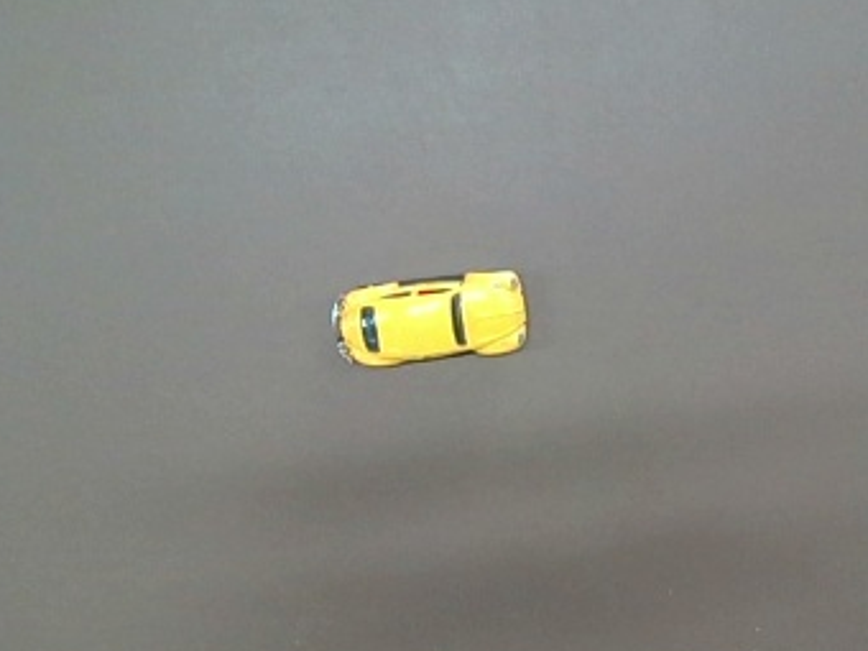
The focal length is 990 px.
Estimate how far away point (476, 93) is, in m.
0.56
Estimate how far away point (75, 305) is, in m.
0.57
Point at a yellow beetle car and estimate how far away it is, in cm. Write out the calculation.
Location: (448, 315)
Opposite edges: (336, 329), (524, 309)
Size in pixels = sqrt((524 - 336)**2 + (329 - 309)**2) = 189 px
Physical size ~ 10.7 cm
Distance = focal length * physical size / size in pixels = 990 * 10.7 / 189 = 56.0 cm
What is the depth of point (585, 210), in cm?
57.2
